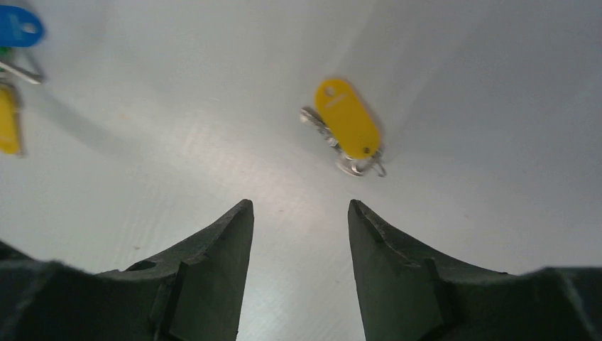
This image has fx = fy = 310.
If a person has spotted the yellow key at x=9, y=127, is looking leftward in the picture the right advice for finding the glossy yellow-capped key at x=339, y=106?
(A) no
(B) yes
(A) no
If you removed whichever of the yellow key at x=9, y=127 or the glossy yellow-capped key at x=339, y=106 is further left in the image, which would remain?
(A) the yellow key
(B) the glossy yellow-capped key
(B) the glossy yellow-capped key
